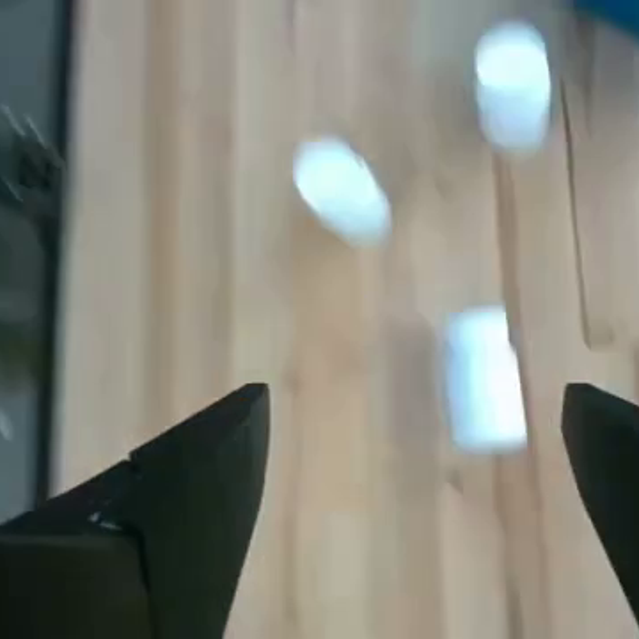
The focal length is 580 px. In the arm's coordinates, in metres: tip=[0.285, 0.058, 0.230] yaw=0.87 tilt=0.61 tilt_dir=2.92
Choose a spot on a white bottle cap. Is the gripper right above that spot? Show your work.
White bottle cap: at (339, 192)
Spot straight below the gripper: (518, 416)
Error right in the picture ≈ -0.083 m
Error up in the picture ≈ 0.116 m
Picture right, in the arm's axes = (cos(yaw), sin(yaw)) = (cos(0.87), sin(0.87)) = (0.645, 0.764)
Picture up, in the arm's axes = (-sin(yaw), cos(yaw)) = (-0.764, 0.645)
Move = error right × picture right + error up × picture up = -0.083 × (0.645, 0.764) + 0.116 × (-0.764, 0.645) = (-0.142, 0.011) m
Target = tip + move = (0.285, 0.058) + (-0.142, 0.011) = (0.143, 0.069) m
Distance to move = √((-0.142)² + 0.011²) = 0.142 m
Lined up (within 0.02 m)? 0.142 ≥ 0.02, so no
